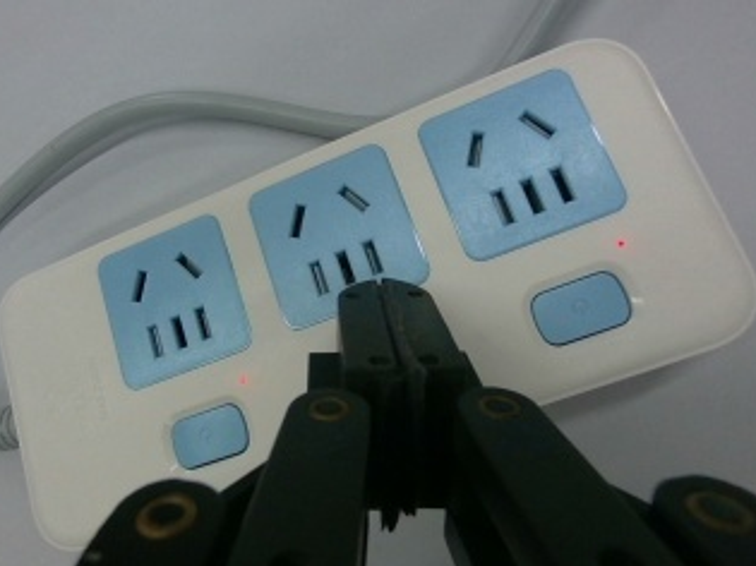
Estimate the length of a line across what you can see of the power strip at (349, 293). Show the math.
Real size ≈ 16.5 cm
Opposite edges: (16, 405), (701, 176)
Size in the image = √((701 - 16)² + (405 - 176)²) = 722 px
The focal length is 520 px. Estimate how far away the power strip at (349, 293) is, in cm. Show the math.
Depth = focal length · real size / size in the image = 520 · 16.5 / 722 = 11.9 cm
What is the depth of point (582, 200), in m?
0.108
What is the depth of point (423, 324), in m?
0.085
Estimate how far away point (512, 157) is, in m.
0.112
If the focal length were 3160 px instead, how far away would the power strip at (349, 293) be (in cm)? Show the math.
Depth = focal length · real size / size in the image = 3160 · 16.5 / 722 = 72.2 cm
